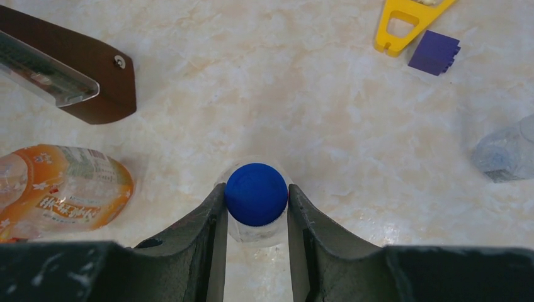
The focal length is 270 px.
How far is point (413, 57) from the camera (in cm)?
32.8
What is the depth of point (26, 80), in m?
0.338
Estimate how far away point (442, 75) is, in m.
0.335
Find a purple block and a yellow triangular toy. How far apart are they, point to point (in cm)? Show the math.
Purple block: at (434, 52), depth ≈ 31.1 cm
Yellow triangular toy: at (403, 19), depth ≈ 35.3 cm
Difference in the image plane ≈ 6.1 cm
Depth difference = 35.3 - 31.1 = 4.2 cm
Distance = √(difference in the image plane² + depth difference²) = √(6.1² + 4.2²) = 7.4 cm
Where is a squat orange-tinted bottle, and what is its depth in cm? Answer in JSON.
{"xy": [60, 189], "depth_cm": 29.9}
